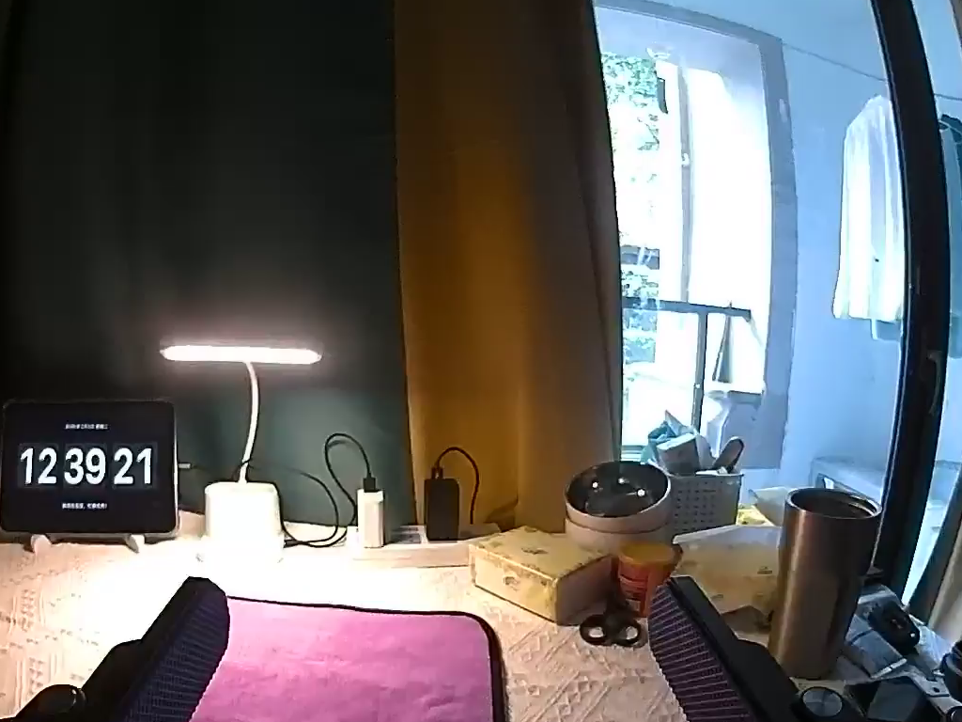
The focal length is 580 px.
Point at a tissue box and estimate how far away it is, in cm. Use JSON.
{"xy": [563, 582], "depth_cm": 51.9}
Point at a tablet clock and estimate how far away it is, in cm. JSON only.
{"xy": [82, 467], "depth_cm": 63.2}
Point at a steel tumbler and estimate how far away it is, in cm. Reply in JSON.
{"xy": [829, 535], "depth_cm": 36.7}
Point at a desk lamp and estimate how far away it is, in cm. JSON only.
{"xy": [239, 510], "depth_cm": 65.8}
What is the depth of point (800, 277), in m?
1.99
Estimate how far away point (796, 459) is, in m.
2.15
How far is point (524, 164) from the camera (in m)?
0.61
